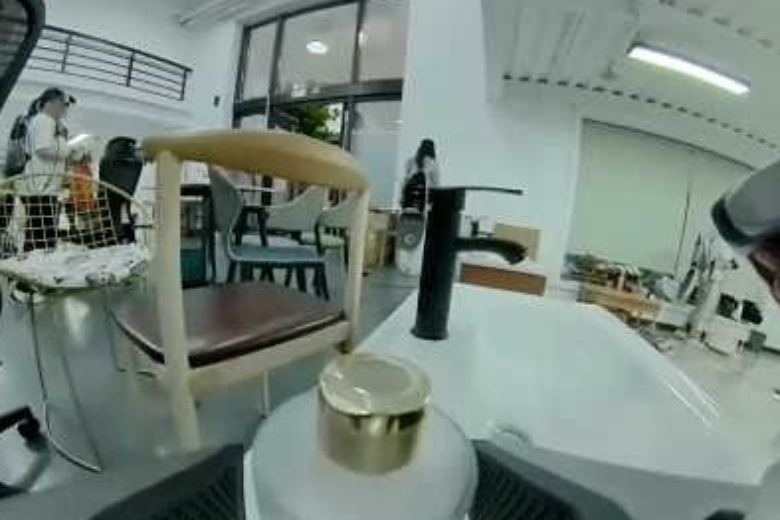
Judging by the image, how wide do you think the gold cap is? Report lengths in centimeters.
2.3
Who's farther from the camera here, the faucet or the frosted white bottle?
faucet
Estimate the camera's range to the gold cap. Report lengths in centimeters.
6.3
